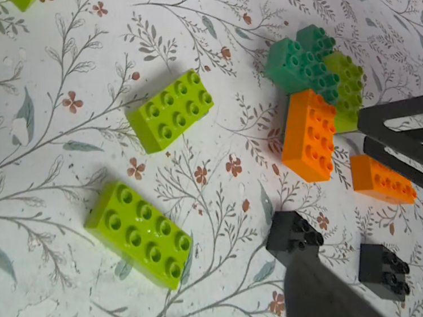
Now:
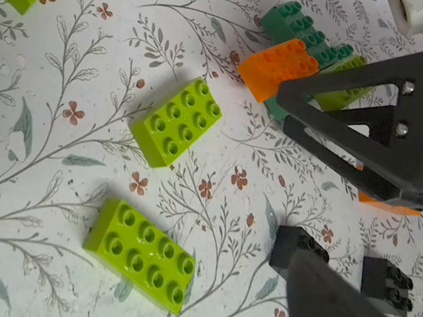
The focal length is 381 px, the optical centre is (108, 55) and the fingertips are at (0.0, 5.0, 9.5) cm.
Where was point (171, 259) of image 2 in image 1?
[168, 236]
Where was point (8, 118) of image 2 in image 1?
[11, 106]
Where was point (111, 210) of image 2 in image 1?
[110, 191]
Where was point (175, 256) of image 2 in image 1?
[172, 233]
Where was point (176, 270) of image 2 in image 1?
[173, 246]
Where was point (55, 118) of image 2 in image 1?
[56, 107]
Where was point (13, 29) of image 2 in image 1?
[15, 25]
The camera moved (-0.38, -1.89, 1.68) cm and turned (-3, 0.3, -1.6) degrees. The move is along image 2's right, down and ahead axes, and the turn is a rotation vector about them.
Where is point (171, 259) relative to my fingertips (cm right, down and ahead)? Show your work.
Match in image 1: (168, 236)
Lens distortion: small
With the camera's turn undone = (168, 236) rotated by (3, -0.3, 1.6) degrees = (160, 214)
Shift in y = 214 - 259 = -45 px
Pixels from centre = 214 - 55 = 159 px
Depth = (focal length * move down - pixels from centre * move ahead) / shift = (381 * (-1.89) - 159 * 1.68) / (-45) = (-720.09 - 267.12) / (-45) = -987.21 / (-45) = 21.9 cm
Right of the camera ≈ 3.6 cm
Down from the camera ≈ 11.1 cm
From the fingertips = (right, down, depth) - fingertips = (3.6, 11.1, 21.9) - (0.0, 5.0, 9.5) = (3.6, 6.1, 12.4) cm
Would closing now pinch that exact spot? no
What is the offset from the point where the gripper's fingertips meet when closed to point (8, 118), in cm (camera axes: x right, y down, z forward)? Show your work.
Match in image 1: (11, 106)
Lens distortion: small
With the camera's turn undone = (11, 106) rotated by (3, -0.3, 1.6) degrees = (8, 83)
Shift in y = 83 - 118 = -35 px
Pixels from centre = 83 - 55 = 28 px
Depth = (focal length * move down - pixels from centre * move ahead) / shift = (381 * (-1.89) - 28 * 1.68) / (-35) = (-720.09 - 47.04) / (-35) = -767.13 / (-35) = 21.9 cm
Right of the camera ≈ -5.8 cm
Down from the camera ≈ 3.4 cm
From the fingertips = (right, down, depth) - fingertips = (-5.8, 3.4, 21.9) - (0.0, 5.0, 9.5) = (-5.8, -1.6, 12.4) cm
Would closing now pinch that exact spot? no
